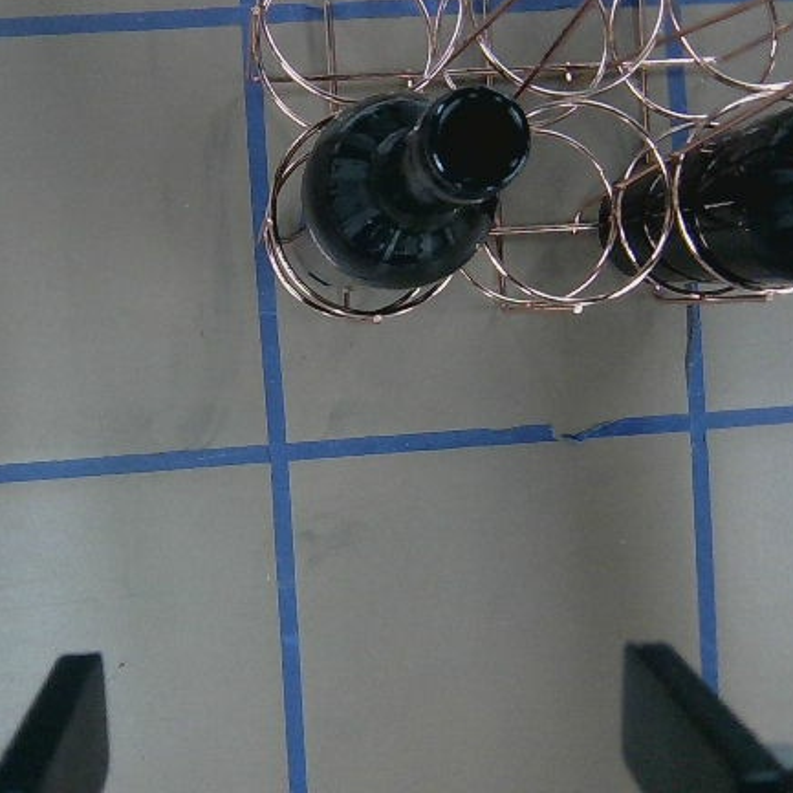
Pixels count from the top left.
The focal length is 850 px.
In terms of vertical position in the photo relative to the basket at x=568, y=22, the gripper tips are further down.
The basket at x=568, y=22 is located 416 millimeters from the end effector's fingertips.
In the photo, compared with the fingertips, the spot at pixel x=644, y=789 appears lower.
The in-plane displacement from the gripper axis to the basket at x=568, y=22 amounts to 139 millimeters to the right and 213 millimeters up.
